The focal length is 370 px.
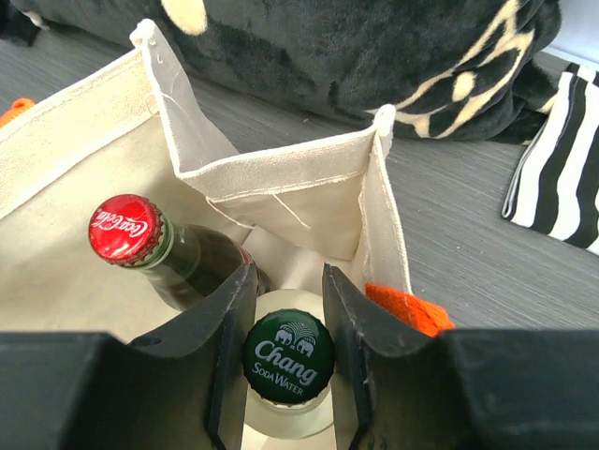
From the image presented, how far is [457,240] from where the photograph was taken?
368 millimetres

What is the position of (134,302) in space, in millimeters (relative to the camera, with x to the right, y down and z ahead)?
(-124, 56, 282)

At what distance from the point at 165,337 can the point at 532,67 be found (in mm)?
434

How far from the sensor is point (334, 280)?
12.1 cm

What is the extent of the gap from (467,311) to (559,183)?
16.3cm

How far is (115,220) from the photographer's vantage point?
5.33 inches

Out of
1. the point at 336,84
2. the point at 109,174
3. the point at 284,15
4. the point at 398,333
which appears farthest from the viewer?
the point at 336,84

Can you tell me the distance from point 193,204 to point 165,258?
0.291ft

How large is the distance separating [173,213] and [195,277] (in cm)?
6.1

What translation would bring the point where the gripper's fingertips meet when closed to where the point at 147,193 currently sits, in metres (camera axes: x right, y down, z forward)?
(-0.079, -0.037, 0.053)

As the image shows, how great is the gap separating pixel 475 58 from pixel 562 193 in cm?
17.2

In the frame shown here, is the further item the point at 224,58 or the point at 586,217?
the point at 586,217

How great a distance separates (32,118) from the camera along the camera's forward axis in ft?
0.49

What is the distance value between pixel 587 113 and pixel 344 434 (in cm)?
44.8

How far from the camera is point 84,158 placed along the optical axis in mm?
171

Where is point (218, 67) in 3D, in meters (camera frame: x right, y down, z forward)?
(-0.068, -0.145, 0.329)

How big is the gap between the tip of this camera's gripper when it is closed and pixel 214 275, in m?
0.07

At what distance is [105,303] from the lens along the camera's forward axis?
0.875 ft

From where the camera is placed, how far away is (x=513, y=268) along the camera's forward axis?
0.36 meters

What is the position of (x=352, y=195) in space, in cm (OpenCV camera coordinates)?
(2.6, -1.5, 16.4)

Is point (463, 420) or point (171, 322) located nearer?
point (463, 420)

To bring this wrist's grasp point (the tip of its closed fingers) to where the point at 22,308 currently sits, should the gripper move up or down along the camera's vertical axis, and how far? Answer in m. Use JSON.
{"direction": "down", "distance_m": 0.028}

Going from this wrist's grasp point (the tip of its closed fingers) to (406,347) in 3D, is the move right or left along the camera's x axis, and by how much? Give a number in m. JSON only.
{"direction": "right", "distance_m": 0.024}

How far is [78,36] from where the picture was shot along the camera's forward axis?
0.48 m

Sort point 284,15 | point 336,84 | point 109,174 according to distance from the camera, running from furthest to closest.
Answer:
1. point 336,84
2. point 284,15
3. point 109,174

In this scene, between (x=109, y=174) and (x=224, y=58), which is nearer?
(x=109, y=174)

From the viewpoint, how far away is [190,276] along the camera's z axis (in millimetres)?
182
